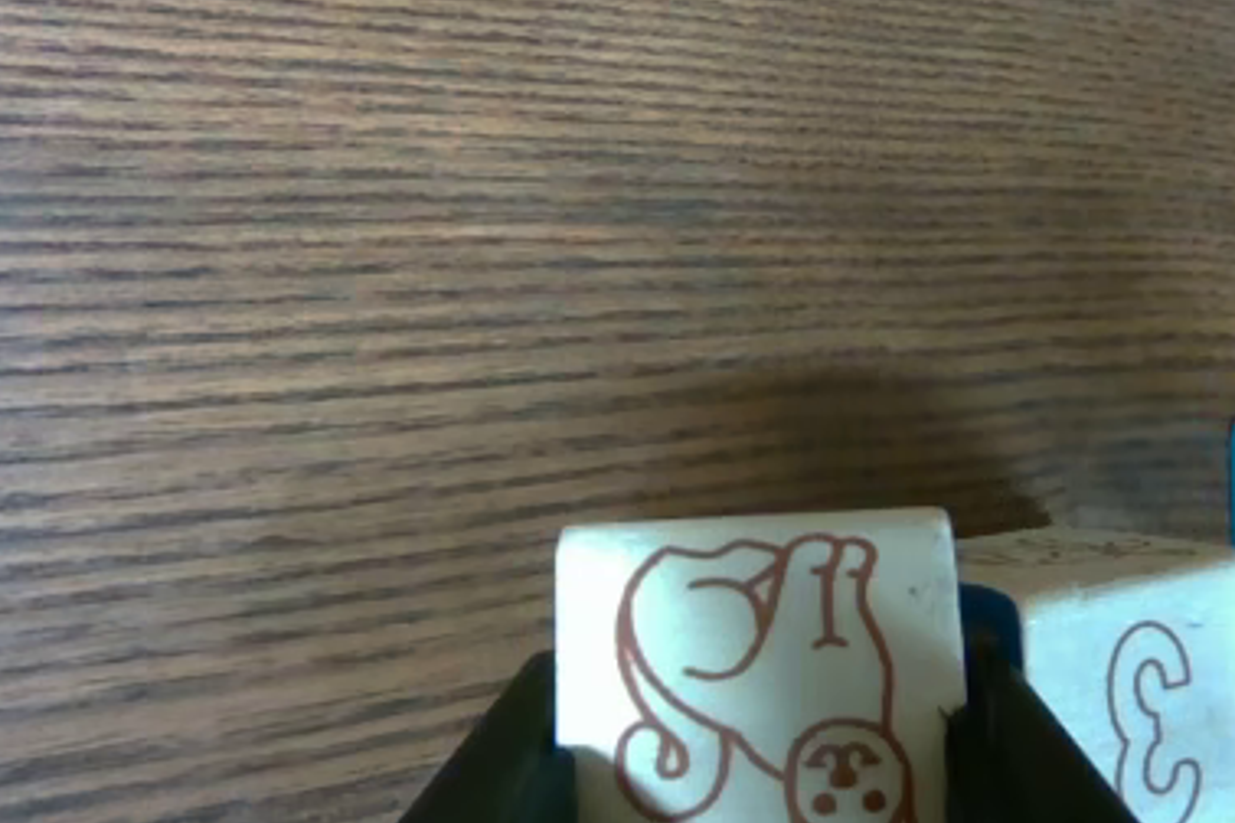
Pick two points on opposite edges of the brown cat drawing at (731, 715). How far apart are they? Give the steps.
Actual span ~ 2.0 cm
Edge pixels: (630, 726), (890, 699)
Span in pixels = sqrt((890 - 630)**2 + (726 - 699)**2) = 261 px
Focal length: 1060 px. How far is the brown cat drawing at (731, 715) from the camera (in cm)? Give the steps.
Depth = focal length * actual span / span in pixels = 1060 * 2.0 / 261 = 8.1 cm
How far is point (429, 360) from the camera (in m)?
0.103
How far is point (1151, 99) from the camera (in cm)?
14.6
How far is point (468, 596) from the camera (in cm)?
10.3
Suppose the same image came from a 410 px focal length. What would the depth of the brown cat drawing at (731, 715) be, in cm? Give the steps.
Depth = focal length * actual span / span in pixels = 410 * 2.0 / 261 = 3.1 cm
